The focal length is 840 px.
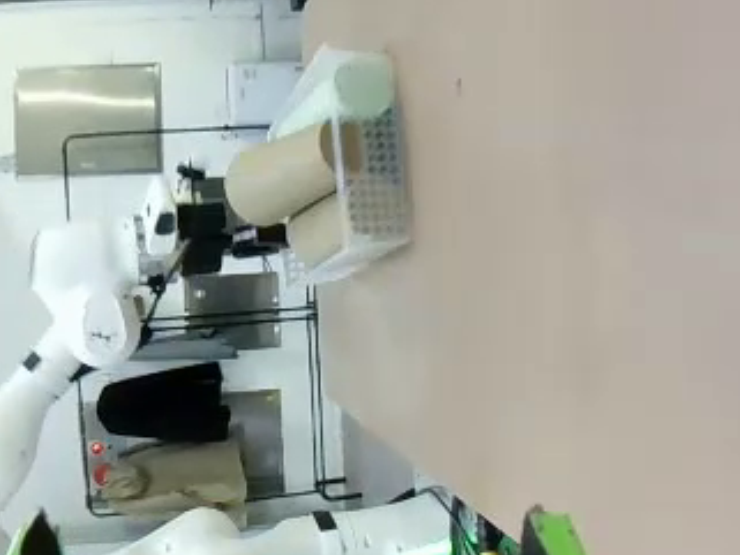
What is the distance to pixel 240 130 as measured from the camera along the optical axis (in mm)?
4340

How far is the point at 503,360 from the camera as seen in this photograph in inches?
24.94

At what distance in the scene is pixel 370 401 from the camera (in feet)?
3.305

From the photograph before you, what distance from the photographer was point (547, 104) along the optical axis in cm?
54.1

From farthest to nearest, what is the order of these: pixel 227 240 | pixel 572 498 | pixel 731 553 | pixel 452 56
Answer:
pixel 227 240, pixel 452 56, pixel 572 498, pixel 731 553

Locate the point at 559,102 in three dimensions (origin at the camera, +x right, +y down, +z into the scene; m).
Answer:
(0.123, -0.112, 0.525)

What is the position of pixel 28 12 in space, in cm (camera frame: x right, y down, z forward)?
(-178.1, -141.9, 402.1)

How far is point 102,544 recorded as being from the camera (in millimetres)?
4039

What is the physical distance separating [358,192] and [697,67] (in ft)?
1.440

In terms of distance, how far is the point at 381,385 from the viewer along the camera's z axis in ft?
3.147

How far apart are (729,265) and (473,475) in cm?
37.4

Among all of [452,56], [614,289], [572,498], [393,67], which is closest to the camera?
[614,289]

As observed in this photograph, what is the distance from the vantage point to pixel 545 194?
55.2 cm

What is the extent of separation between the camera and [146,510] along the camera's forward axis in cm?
401.8

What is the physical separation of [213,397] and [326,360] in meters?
3.113

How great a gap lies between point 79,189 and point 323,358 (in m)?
3.282

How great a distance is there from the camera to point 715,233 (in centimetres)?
38.6

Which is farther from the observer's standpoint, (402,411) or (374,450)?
(374,450)

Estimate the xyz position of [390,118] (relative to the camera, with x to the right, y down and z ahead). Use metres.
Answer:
(0.022, -0.159, 0.830)

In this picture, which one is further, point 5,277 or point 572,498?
point 5,277

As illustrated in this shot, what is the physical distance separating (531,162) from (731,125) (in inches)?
8.26

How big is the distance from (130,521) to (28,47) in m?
2.566

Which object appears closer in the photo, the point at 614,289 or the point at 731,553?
the point at 731,553
